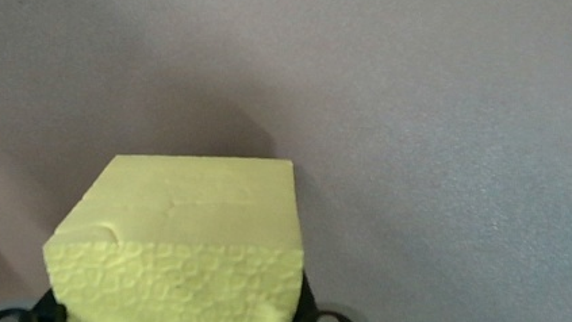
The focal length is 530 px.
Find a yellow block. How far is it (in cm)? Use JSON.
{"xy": [173, 263], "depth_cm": 11.7}
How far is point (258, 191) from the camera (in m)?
0.15
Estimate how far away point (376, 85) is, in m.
0.18
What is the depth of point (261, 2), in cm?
17.6
